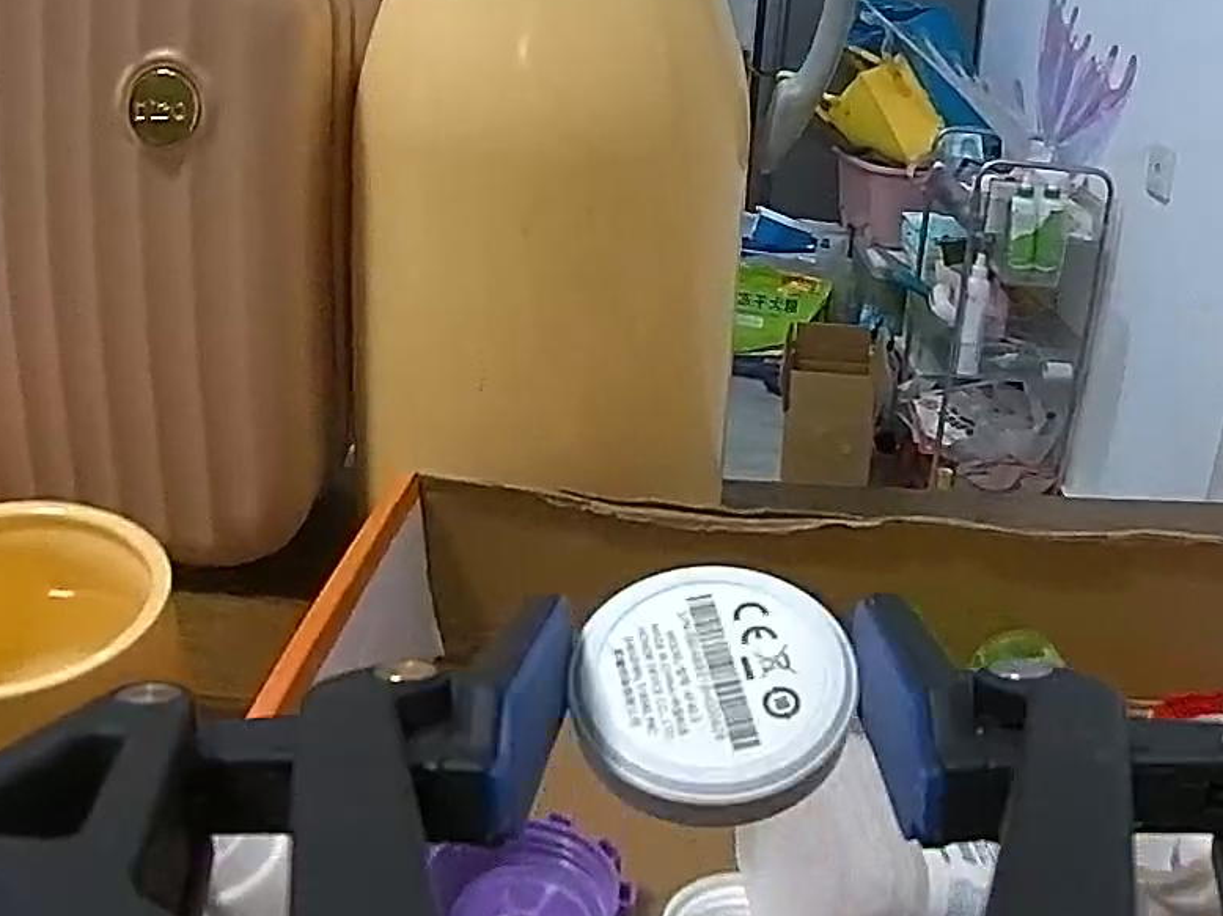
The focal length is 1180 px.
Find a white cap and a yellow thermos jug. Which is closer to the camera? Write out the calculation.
White cap: at (712, 913), depth ≈ 25.5 cm
Yellow thermos jug: at (563, 164), depth ≈ 35.6 cm
Depths: 25.5 < 35.6
Closer to the camera: white cap
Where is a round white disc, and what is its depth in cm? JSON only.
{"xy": [712, 687], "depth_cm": 13.9}
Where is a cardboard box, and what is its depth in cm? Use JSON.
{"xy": [888, 541], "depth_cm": 35.6}
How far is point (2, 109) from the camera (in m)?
0.326
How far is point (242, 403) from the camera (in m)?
0.365
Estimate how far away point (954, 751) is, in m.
0.101
